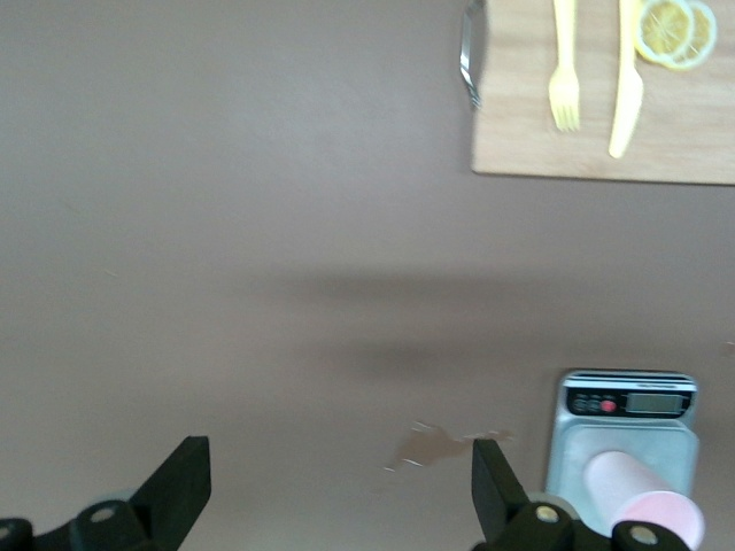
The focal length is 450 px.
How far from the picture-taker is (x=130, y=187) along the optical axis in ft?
1.480

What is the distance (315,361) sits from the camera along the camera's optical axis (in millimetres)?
487

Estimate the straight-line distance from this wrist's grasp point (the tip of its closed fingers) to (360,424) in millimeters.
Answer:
351

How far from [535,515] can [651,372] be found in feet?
1.543

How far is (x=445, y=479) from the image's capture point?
51.4 cm

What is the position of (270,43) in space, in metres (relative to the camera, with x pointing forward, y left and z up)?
(0.424, 0.097, 0.228)

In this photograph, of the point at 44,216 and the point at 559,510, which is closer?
the point at 559,510

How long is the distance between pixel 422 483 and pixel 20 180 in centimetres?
54.1

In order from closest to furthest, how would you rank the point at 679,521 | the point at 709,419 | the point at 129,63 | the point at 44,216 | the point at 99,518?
the point at 99,518 < the point at 679,521 < the point at 129,63 < the point at 44,216 < the point at 709,419

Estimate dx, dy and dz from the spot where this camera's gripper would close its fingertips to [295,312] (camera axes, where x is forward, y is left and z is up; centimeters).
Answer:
(31.2, 7.0, 2.8)

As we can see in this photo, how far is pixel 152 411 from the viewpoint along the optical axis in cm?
49.9

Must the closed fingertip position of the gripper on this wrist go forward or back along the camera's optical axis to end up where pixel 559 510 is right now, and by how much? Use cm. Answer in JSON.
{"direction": "back", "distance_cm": 6.0}

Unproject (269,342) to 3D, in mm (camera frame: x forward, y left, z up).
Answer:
(483, 110, -67)

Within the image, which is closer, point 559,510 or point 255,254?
point 559,510

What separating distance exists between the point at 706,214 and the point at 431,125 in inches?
11.74

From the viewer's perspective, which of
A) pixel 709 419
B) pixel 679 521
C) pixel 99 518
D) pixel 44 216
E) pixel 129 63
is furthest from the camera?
pixel 709 419

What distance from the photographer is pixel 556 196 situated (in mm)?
451

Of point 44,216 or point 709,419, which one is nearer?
point 44,216

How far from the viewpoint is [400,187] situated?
17.73 inches

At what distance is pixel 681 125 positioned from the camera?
1.397ft

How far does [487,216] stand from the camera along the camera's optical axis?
45.5 cm

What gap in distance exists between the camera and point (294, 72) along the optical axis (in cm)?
42.9

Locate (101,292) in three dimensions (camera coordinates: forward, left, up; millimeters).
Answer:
(472, 288, -12)

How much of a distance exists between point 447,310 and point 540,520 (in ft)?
1.235

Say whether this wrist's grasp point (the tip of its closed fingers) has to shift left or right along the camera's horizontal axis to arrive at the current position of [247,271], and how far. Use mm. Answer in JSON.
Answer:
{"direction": "left", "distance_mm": 120}

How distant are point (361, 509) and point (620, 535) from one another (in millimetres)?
481

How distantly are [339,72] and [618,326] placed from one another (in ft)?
1.285
